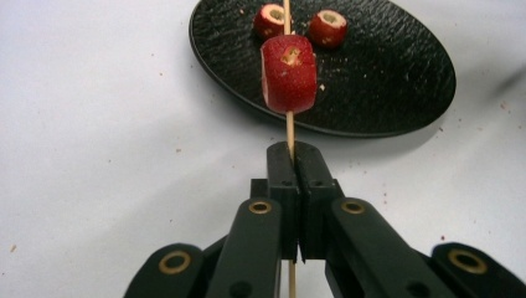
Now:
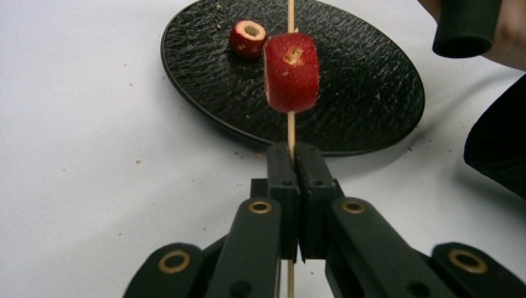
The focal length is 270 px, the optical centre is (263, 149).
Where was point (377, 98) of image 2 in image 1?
[406, 79]
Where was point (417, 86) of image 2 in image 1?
[446, 65]
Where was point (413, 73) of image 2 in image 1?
[441, 52]
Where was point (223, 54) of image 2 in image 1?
[249, 39]
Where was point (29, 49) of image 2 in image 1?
[58, 42]
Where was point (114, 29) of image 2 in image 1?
[137, 18]
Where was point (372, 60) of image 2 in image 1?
[397, 40]
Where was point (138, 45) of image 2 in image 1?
[162, 34]
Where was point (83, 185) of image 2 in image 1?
[129, 174]
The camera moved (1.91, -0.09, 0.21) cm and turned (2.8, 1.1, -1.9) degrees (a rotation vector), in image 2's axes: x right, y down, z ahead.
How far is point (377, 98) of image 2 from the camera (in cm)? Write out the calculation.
In image 1: (406, 79)
Lens distortion: small
Without the rotation = (406, 79) rotated by (-2.8, -1.1, 1.9) degrees = (400, 98)
Parallax in x = 400 − 377 = 23 px
Pixels from centre = 400 − 263 = 137 px
Depth = (focal length × move right − pixels from centre × move ahead) ÷ parallax = (270 × 1.91 − 137 × 0.21) ÷ 23 = (515.7 − 28.77) ÷ 23 = 486.93 ÷ 23 = 21.2 cm
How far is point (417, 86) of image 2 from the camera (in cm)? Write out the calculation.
In image 1: (446, 65)
Lens distortion: small
Without the rotation = (446, 65) rotated by (-2.8, -1.1, 1.9) degrees = (439, 86)
Parallax in x = 439 − 417 = 22 px
Pixels from centre = 439 − 263 = 176 px
Depth = (focal length × move right − pixels from centre × move ahead) ÷ parallax = (270 × 1.91 − 176 × 0.21) ÷ 22 = (515.7 − 36.96) ÷ 22 = 478.74 ÷ 22 = 21.8 cm
